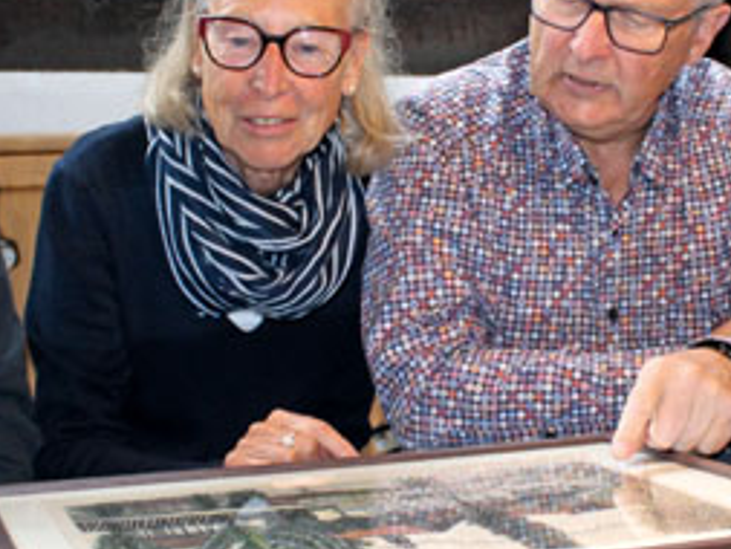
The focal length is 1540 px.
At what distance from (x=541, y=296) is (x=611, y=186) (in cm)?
18

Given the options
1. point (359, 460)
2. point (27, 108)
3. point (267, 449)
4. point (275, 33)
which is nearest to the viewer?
point (359, 460)

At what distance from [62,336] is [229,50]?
41cm

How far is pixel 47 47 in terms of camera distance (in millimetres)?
2978

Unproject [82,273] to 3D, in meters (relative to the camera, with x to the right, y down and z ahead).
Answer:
(-0.34, 0.00, 1.89)

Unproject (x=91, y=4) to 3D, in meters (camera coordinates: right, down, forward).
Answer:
(-0.53, -0.53, 3.02)

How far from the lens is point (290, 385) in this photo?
196 centimetres

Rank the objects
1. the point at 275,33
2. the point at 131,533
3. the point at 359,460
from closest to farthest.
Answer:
the point at 131,533 → the point at 359,460 → the point at 275,33

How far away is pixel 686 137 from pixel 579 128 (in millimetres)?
148

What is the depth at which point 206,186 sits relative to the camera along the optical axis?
186 cm

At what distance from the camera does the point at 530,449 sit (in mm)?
1163

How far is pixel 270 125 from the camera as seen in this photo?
5.88 ft

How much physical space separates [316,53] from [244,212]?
21 cm

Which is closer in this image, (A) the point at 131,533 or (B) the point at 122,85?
(A) the point at 131,533

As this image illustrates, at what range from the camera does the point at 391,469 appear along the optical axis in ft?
3.63

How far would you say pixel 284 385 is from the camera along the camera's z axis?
1.95 m

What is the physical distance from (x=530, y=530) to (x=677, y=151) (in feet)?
3.35

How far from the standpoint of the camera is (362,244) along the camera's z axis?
1944 mm

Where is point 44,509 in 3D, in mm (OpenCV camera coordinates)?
(-205, 151, 1002)

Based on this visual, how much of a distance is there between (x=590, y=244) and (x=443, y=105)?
0.24 metres

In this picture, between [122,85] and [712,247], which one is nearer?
[712,247]

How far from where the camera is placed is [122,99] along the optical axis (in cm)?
308
